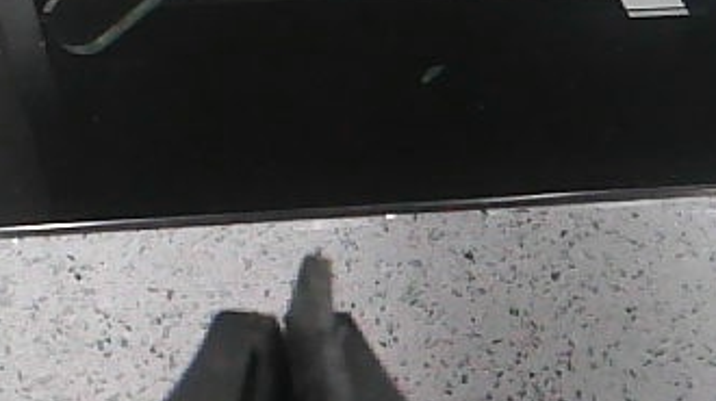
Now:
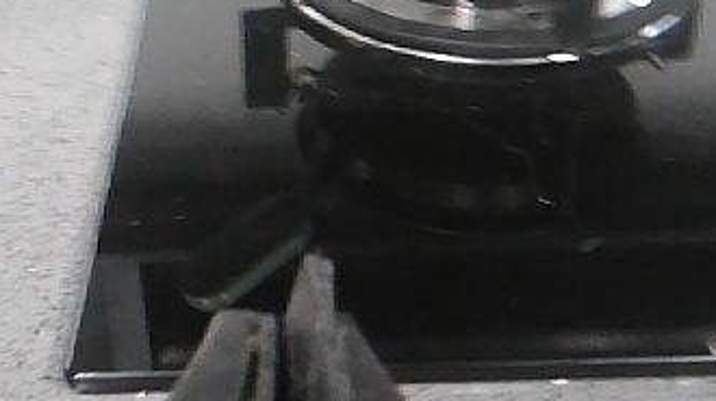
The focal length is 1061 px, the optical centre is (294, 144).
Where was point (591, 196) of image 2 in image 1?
[442, 8]
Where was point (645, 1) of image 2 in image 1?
out of view
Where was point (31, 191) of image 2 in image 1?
out of view
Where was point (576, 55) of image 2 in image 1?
out of view
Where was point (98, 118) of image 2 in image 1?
out of view
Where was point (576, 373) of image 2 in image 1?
[407, 208]
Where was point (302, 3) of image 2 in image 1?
out of view
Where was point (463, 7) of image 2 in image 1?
out of view
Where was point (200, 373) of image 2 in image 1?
on the gripper
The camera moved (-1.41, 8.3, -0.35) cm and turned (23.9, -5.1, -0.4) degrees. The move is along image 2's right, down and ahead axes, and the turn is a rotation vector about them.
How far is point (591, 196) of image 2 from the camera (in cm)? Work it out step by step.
Same point in image 1: (442, 8)
Lens distortion: small
Corrected for the turn = (442, 8) rotated by (-23.9, 5.1, 0.4) degrees = (548, 464)
Shift in y = 464 - 196 = 268 px
Pixels from centre = 464 - 144 = 320 px
Depth = (focal length * move down - pixels from centre * move ahead) / shift = (1061 * 8.3 - 320 * (-0.35)) / 268 = (8806.3 - (-112)) / 268 = 8918.3 / 268 = 33.3 cm
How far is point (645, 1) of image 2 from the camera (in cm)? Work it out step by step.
Same point in image 1: out of view, so can't triangulate
Depth by eye: about 42.6 cm
